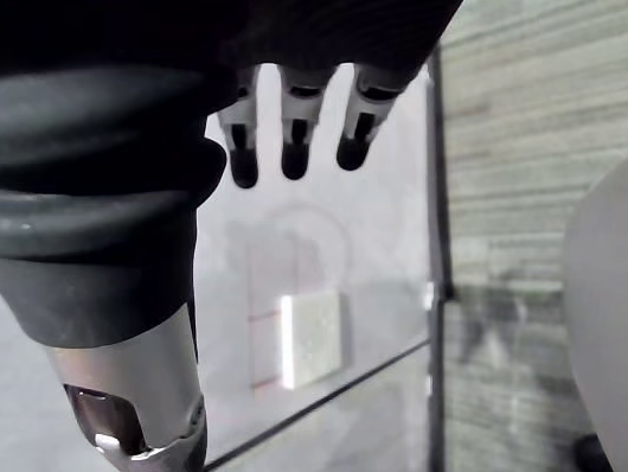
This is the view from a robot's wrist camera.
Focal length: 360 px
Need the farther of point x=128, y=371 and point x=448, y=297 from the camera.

Point x=448, y=297

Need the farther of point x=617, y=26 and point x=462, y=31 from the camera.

Point x=462, y=31

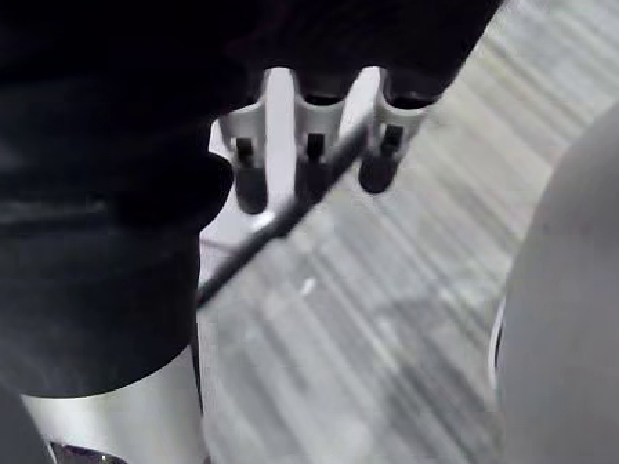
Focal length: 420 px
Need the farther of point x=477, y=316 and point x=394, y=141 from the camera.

Point x=477, y=316

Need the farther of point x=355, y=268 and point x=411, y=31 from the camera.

Point x=355, y=268

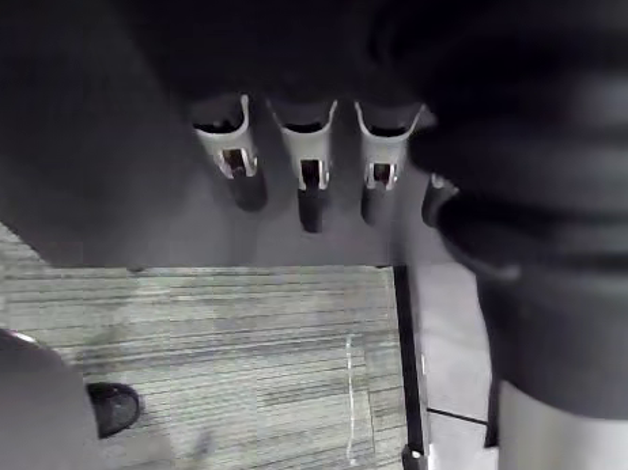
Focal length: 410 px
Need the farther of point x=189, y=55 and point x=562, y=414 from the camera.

Point x=189, y=55

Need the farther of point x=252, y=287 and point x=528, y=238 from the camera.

Point x=252, y=287

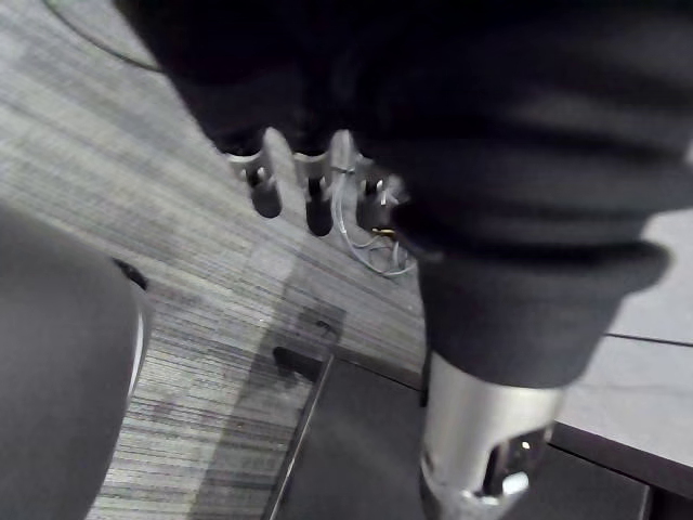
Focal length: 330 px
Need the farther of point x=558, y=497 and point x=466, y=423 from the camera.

Point x=558, y=497

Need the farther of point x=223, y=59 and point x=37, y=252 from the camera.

Point x=37, y=252

